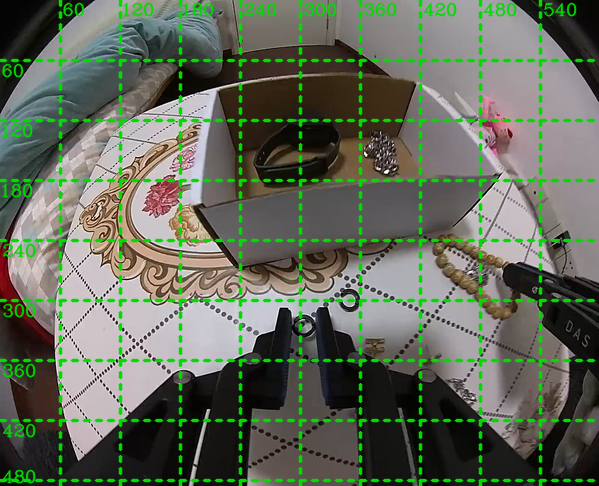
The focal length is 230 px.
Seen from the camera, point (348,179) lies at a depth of 17.8 centimeters.
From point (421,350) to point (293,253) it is 10.8 centimeters.
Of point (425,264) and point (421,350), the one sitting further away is point (425,264).
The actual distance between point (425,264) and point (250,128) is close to 17.8 centimeters.
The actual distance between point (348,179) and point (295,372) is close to 14.8 centimeters.
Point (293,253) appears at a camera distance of 14.8 centimeters.
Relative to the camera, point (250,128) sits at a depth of 17.2 centimeters.
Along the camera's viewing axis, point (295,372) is 12.4 centimeters out.
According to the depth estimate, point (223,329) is 13.4 centimeters from the camera.
